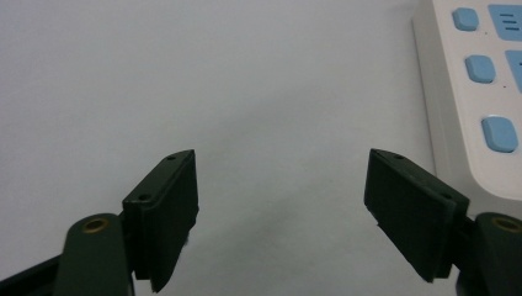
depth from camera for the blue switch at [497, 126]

About 13.0 centimeters.

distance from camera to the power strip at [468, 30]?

About 16.2 centimeters.

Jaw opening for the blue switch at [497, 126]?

About 1.4 centimeters.

